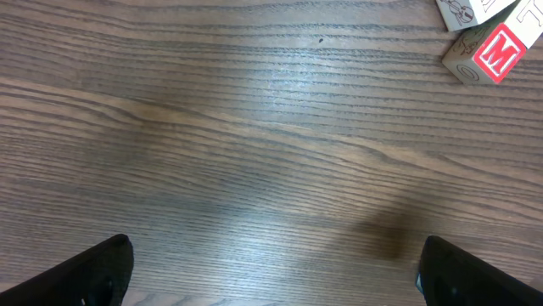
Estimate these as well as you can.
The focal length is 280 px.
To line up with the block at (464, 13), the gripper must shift right.
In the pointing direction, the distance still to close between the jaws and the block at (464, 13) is 141 millimeters.
